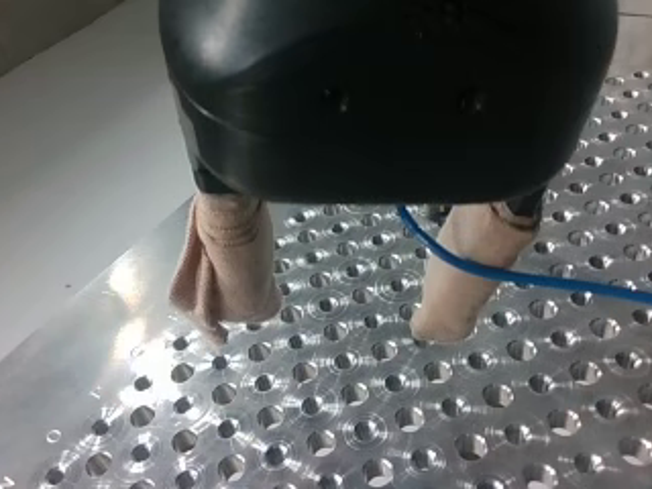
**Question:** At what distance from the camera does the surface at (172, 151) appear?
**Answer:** 167.0 centimetres.

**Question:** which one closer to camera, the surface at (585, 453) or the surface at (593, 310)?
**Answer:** The surface at (585, 453).

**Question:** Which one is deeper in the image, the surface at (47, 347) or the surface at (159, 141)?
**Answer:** The surface at (159, 141).

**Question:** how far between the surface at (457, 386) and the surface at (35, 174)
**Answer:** 174.2 centimetres.

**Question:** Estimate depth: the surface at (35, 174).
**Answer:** 170.5 centimetres.

